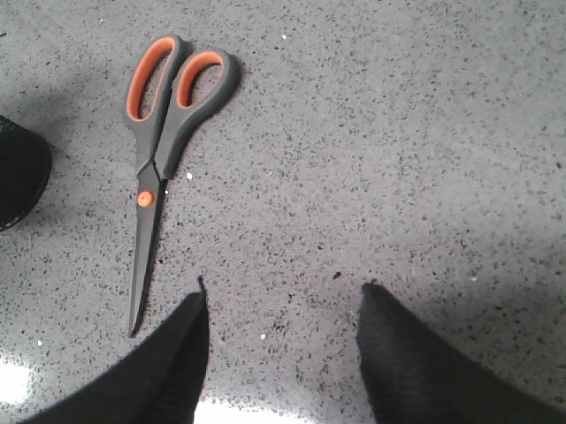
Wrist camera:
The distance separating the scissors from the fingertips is 194 millimeters.
